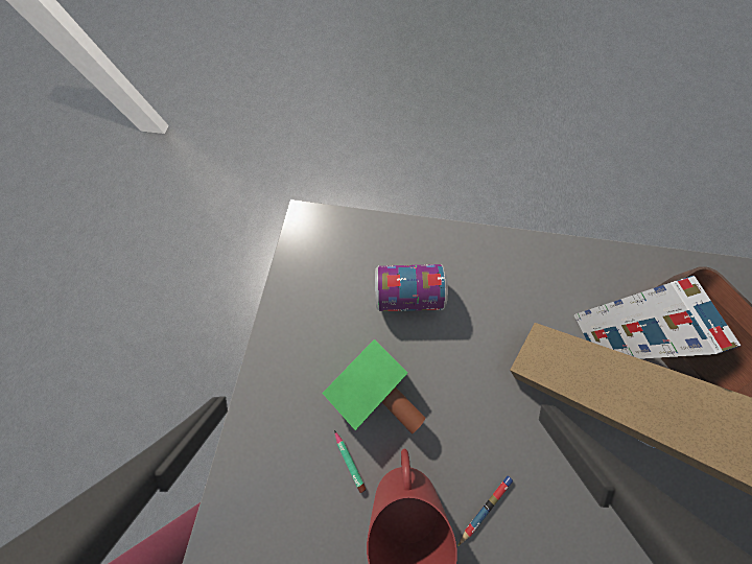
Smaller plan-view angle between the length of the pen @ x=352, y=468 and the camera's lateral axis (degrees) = 60
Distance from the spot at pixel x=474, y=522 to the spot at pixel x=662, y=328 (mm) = 346
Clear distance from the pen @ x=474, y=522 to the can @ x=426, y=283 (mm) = 252
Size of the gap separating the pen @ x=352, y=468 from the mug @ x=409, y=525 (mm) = 15
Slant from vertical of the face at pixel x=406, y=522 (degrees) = 90
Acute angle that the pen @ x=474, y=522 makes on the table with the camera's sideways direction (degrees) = 45
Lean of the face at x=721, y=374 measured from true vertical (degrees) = 90
